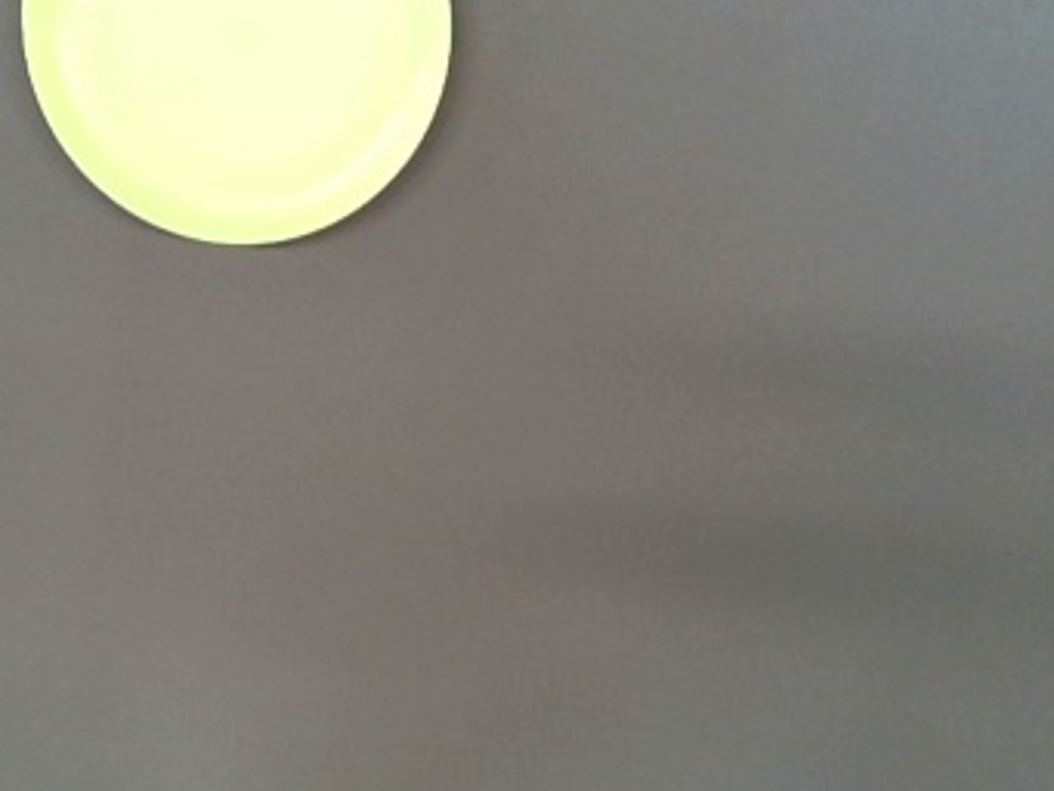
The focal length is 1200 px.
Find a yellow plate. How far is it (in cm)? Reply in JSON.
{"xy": [236, 7], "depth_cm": 52.2}
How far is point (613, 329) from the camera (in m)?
0.566
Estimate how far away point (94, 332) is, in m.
0.573
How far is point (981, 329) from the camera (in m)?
0.562
